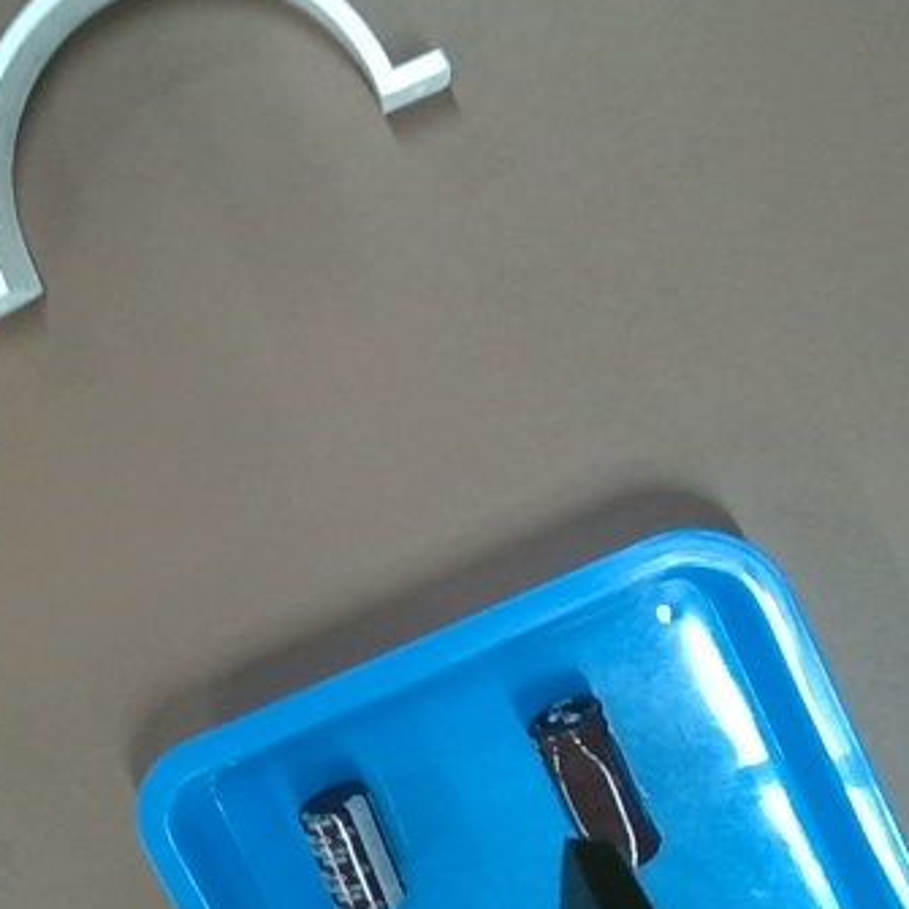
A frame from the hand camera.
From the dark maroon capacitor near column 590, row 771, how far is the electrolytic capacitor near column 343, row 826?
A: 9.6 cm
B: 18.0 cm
A
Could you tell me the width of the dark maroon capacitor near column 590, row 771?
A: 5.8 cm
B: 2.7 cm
B
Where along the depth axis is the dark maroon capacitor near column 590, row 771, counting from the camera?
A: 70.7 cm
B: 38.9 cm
B
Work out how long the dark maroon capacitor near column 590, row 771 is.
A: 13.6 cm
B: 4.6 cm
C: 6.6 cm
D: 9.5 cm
C
